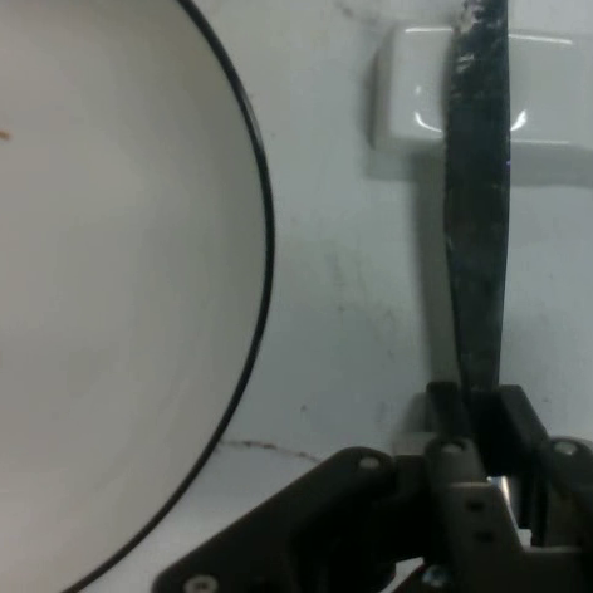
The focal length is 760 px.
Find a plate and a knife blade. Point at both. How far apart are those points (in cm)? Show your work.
Plate: pixel (87, 279), depth ≈ 19.5 cm
Knife blade: pixel (475, 216), depth ≈ 19.0 cm
Gap in the image plane ≈ 10.0 cm
Depth gap = 19.5 - 19.0 = 0.5 cm
Distance = √(gap in the image plane² + depth gap²) = √(10.0² + 0.5²) = 10.0 cm
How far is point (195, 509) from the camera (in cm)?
19.7
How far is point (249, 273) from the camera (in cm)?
18.7
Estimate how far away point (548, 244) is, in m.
0.209
